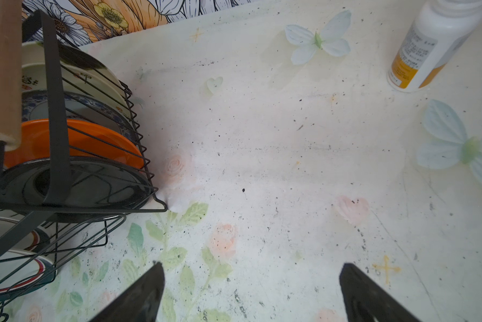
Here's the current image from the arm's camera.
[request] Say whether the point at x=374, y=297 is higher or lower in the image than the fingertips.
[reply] lower
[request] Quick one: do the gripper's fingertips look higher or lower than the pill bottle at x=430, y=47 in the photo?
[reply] lower
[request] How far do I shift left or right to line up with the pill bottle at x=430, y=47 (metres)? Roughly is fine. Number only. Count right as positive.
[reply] +0.18
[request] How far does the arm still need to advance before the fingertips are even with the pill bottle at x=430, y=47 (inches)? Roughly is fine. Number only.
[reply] 6
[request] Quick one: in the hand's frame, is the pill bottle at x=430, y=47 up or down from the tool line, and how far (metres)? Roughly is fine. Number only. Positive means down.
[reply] -0.11
